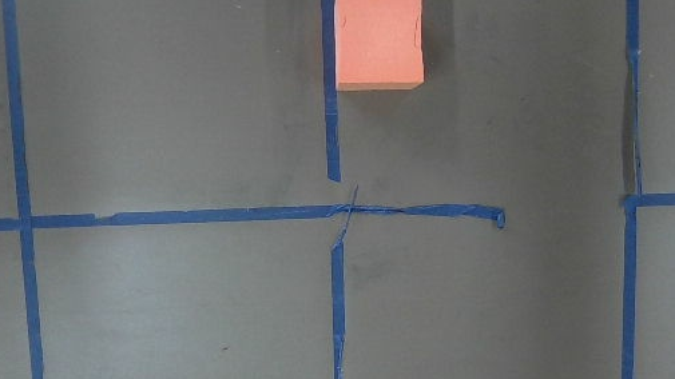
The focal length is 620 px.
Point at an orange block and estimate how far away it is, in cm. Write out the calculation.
Pixel: (378, 22)
Opposite edges: (336, 40), (420, 38)
Size in pixels = sqrt((420 - 336)**2 + (40 - 38)**2) = 84 px
Physical size ~ 5.8 cm
Depth = focal length * physical size / size in pixels = 620 * 5.8 / 84 = 42.8 cm
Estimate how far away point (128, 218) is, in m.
0.490
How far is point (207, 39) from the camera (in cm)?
47.7
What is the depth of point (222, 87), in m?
0.481
